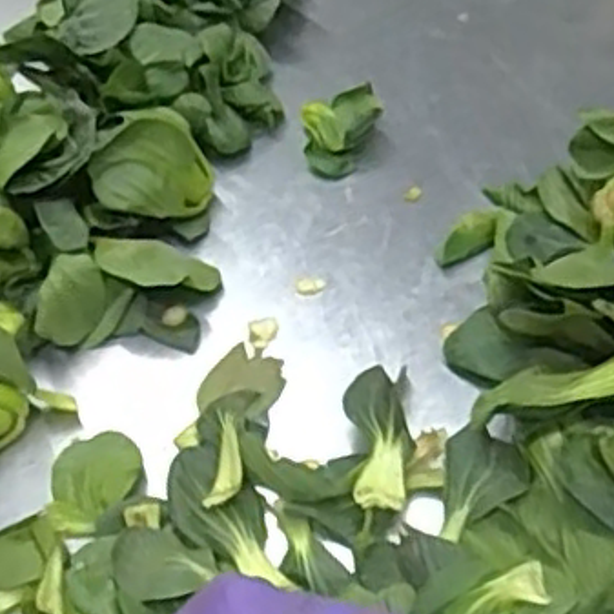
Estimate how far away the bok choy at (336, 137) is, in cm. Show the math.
Edges: (343, 91), (343, 178)
True size ~ 6.6 cm
Size in pixels = 178 - 91 = 87 px
Focal length ~ 1050 px
Depth = focal length * true size / size in pixels = 1050 * 6.6 / 87 = 79.7 cm
